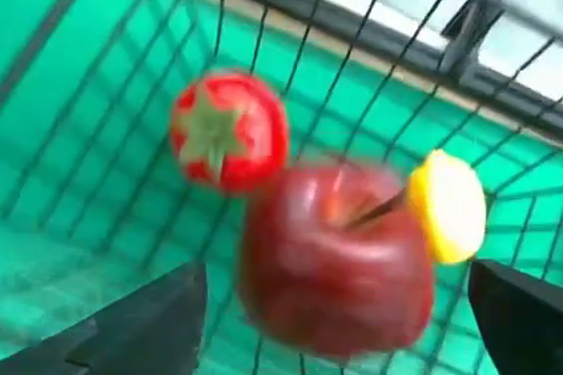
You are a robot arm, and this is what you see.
Q1. A gripper sweeps horizontally across the image from the right edge to the left edge. Which does it pass first, the red tomato @ column 226, row 129 or the dark red apple @ column 334, row 262?
A1. the dark red apple

Q2. Suppose the red tomato @ column 226, row 129 is dragged straight away from the dark red apple @ column 334, row 262. Which way does it move in the camera's view, right or left?
A2. left

